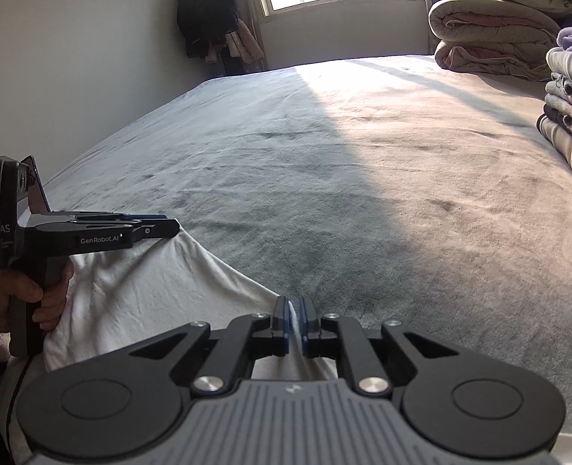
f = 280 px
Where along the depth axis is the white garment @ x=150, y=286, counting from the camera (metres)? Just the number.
0.187
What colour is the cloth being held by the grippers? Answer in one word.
White
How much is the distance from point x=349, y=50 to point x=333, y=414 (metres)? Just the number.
2.635
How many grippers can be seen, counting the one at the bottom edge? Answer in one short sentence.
There are two grippers in view.
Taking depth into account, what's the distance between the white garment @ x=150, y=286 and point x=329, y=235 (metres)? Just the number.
0.139
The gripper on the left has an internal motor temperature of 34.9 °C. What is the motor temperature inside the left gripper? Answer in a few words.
34.9 °C
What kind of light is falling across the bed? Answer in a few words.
Bright daylight with soft shadows
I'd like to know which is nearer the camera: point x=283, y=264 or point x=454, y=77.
point x=283, y=264
